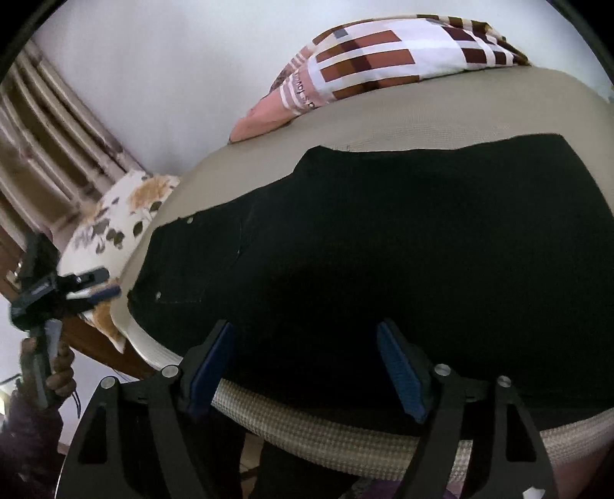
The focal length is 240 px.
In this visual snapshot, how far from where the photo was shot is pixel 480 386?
0.197 feet

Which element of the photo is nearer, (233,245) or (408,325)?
(408,325)

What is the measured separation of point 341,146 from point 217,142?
705 mm

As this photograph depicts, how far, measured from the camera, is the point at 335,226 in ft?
0.564

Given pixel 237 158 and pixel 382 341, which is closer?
pixel 382 341

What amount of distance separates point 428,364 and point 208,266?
0.218 meters

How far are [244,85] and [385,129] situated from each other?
1.849ft

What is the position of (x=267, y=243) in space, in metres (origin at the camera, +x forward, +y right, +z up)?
(0.202, -0.033, 0.016)

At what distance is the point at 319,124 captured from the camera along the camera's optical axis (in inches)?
13.99

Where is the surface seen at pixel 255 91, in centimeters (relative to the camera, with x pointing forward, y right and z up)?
(57.4, -15.3, 51.7)

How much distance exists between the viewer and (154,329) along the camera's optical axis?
0.219 m

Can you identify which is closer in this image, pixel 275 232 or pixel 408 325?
pixel 408 325

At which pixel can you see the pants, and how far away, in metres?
[383,250], 0.139 metres

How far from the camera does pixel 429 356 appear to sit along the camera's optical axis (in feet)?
0.319

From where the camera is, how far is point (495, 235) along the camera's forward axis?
102 millimetres

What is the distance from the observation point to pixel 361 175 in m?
0.186

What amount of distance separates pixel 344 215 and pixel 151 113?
1015 mm

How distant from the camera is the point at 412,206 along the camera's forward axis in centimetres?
14.5

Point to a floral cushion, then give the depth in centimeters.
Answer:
(127, 214), 61.0 centimeters
